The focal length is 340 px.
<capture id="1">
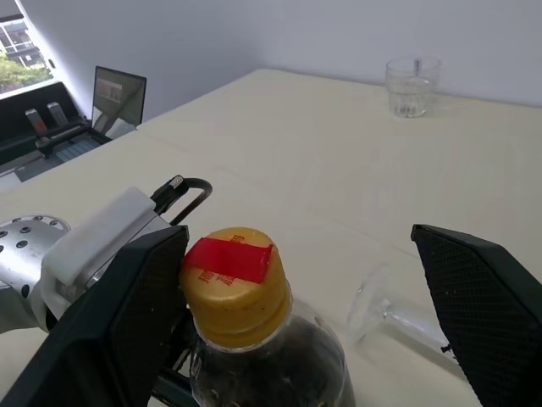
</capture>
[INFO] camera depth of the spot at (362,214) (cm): 39
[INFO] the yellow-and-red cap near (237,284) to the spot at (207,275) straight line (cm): 1
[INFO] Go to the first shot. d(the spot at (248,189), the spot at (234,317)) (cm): 38
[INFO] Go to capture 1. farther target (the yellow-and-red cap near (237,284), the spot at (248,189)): spot at (248,189)
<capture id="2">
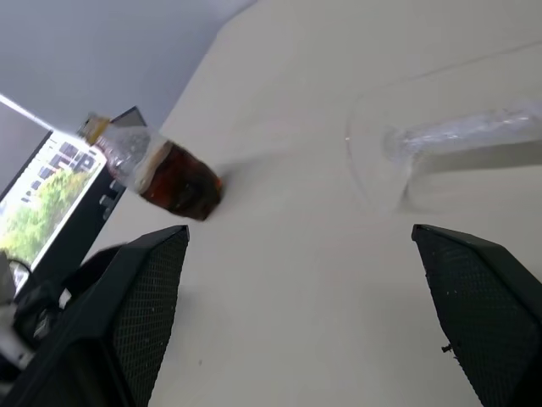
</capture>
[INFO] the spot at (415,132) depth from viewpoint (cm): 20
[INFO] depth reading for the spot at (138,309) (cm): 7
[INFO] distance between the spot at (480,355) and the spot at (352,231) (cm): 16
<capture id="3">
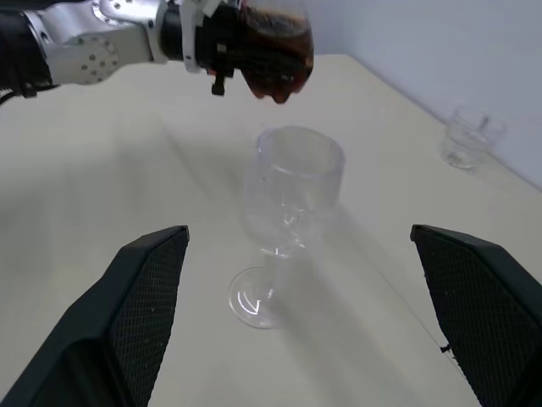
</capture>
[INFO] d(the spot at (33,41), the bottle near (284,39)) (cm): 22
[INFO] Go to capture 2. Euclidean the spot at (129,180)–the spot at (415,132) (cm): 25
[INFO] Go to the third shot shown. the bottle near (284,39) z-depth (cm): 30
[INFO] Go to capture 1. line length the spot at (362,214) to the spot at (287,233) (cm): 9
